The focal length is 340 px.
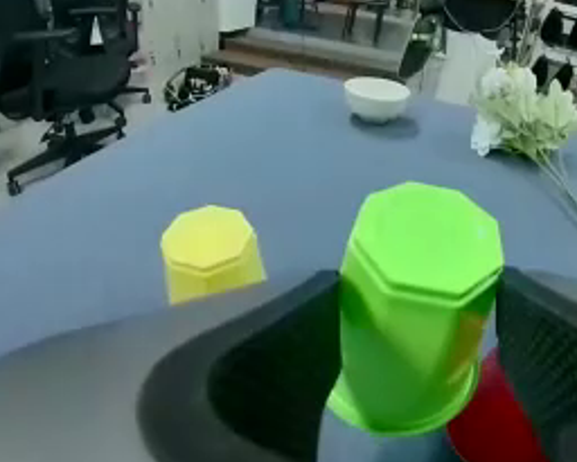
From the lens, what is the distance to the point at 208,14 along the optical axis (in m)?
2.795

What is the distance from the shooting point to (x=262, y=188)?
0.362m

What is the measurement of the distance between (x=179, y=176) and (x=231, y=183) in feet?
0.187

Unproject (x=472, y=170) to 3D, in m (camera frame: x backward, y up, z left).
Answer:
(-0.378, 0.066, -0.223)

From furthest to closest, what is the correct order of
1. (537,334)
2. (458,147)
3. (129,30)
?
(129,30), (458,147), (537,334)

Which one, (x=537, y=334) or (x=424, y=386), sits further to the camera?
(x=424, y=386)

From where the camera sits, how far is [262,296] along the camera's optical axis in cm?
8.8

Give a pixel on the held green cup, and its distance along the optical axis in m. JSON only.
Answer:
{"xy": [420, 294], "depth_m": 0.089}

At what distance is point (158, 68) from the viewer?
8.655 ft

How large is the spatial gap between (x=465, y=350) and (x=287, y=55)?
3.251m

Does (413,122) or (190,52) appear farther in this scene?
(190,52)

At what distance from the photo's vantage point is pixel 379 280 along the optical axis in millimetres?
94

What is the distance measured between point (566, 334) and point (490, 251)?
3.7 centimetres

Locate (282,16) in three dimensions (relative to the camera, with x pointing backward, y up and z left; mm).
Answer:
(-3576, 2453, 211)

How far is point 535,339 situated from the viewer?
0.071 meters

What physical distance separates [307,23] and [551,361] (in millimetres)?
4281

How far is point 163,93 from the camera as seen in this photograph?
2471mm

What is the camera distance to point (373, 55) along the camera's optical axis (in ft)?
9.182
